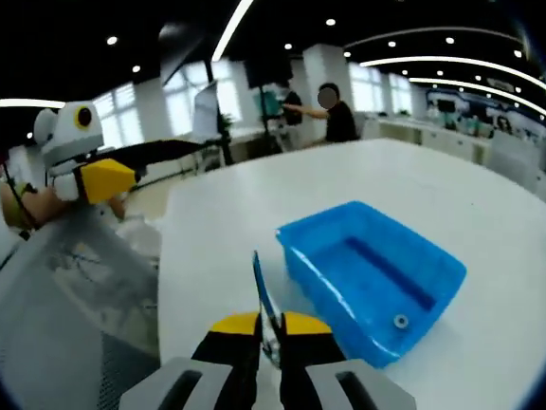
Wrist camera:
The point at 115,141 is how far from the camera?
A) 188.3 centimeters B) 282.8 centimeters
B

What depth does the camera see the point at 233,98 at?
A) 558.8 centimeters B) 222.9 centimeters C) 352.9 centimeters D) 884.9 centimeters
C

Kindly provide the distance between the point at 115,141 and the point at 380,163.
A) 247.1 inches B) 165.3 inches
B

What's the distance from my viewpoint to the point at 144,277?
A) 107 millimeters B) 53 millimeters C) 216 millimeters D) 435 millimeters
C

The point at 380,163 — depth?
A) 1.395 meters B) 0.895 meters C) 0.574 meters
C

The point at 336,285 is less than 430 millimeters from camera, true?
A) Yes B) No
A

